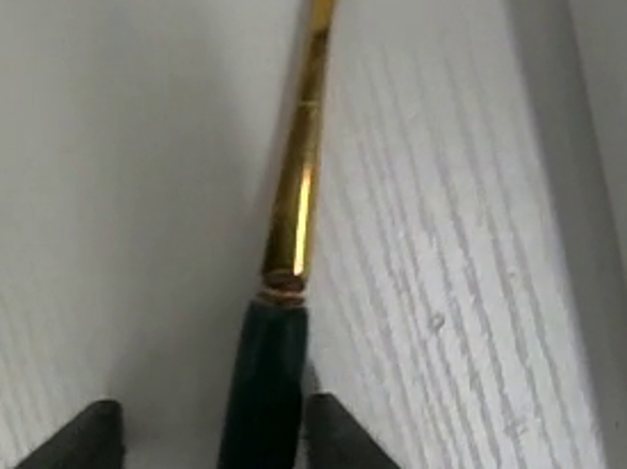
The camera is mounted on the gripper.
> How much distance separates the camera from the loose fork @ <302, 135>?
0.142 meters
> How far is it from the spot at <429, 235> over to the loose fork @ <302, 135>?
0.027 meters
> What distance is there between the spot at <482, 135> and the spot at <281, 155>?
0.032 meters
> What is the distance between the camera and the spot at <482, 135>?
0.148 meters
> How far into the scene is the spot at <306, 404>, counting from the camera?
0.145 meters
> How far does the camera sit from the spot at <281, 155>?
0.145 meters
